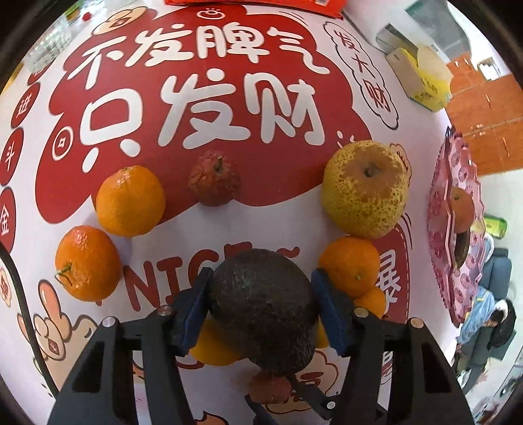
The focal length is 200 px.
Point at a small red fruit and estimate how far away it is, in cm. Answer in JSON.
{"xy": [215, 177], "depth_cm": 10.3}
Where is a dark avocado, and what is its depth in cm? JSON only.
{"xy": [264, 306], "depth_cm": 8.1}
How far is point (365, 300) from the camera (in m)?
0.125
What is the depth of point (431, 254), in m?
0.205
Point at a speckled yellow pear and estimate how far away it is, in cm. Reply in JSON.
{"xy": [365, 179], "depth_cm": 10.9}
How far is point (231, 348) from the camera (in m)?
0.098
